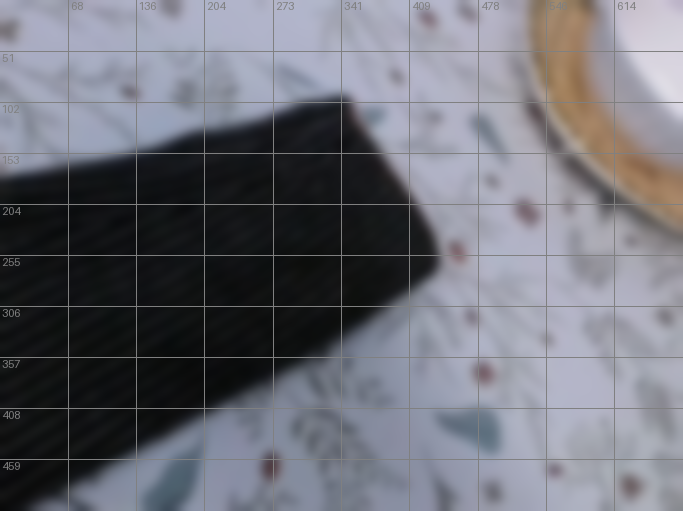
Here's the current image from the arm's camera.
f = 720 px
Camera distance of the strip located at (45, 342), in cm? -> About 19.3 cm
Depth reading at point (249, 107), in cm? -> About 29.3 cm
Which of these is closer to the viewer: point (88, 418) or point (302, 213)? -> Point (88, 418)
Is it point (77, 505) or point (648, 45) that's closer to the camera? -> Point (77, 505)
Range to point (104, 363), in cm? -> About 20.1 cm
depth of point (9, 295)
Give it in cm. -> About 19.2 cm
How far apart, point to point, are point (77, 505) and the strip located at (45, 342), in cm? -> About 4.8 cm
